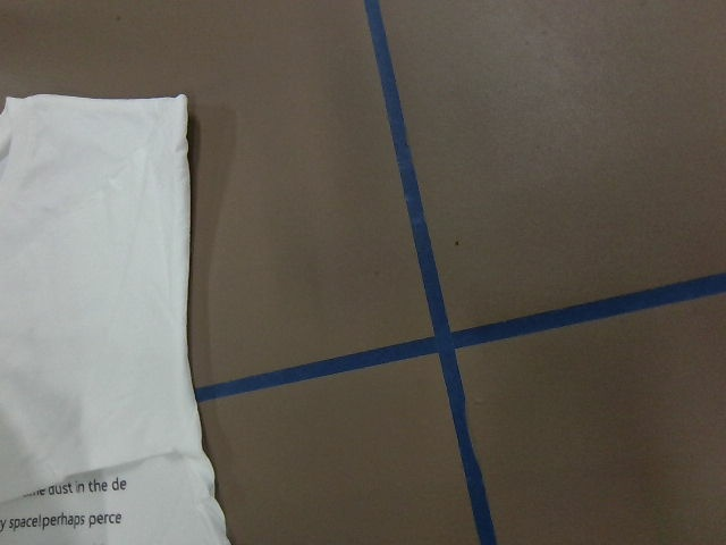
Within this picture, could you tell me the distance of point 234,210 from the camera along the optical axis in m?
0.382

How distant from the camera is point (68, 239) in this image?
0.431 meters

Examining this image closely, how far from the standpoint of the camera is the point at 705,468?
0.267 meters

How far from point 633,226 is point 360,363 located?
180mm

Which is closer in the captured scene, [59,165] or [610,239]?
[610,239]

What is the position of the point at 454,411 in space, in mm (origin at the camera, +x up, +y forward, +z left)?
(-84, 313, -54)

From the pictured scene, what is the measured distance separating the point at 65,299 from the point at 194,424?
6.33 inches

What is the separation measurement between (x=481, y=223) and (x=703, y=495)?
0.185 meters

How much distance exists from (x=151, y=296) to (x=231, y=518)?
16.7 centimetres

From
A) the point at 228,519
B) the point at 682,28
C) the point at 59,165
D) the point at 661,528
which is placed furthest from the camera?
the point at 59,165

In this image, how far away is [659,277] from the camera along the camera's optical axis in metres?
0.285

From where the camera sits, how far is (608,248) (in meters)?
0.296

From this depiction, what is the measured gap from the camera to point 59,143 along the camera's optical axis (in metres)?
0.450

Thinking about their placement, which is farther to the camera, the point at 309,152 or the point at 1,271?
the point at 1,271

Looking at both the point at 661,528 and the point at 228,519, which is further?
the point at 228,519

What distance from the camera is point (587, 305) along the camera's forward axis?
0.969 feet

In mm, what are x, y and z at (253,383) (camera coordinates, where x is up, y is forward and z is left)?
(-77, 359, 76)

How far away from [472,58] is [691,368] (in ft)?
0.730

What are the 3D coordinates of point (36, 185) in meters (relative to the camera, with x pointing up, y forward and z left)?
(0.074, 0.453, 0.283)

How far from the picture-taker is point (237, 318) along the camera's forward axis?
1.214ft

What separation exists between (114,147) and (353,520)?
13.37 inches

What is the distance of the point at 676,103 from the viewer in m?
0.293

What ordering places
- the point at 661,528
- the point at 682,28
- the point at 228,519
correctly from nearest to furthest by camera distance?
the point at 661,528 → the point at 682,28 → the point at 228,519
